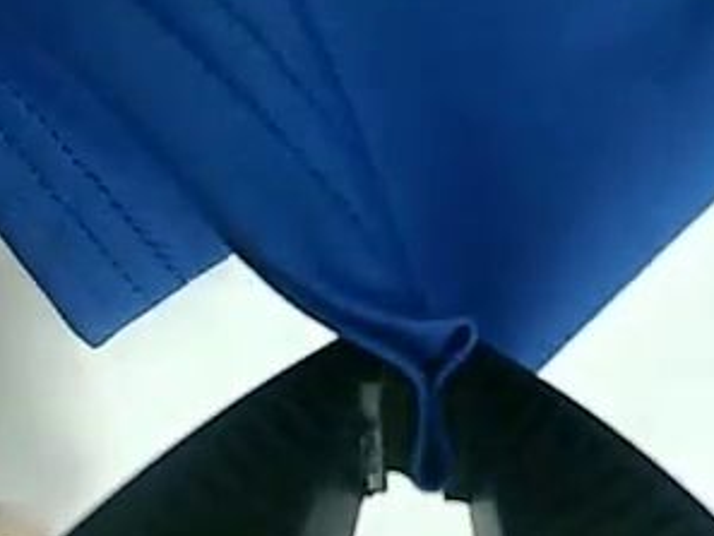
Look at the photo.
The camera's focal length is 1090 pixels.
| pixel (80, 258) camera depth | 6.3 inches. |
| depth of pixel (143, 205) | 6.2 inches. |
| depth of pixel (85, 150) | 6.1 inches. |
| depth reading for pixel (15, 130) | 6.1 inches. |
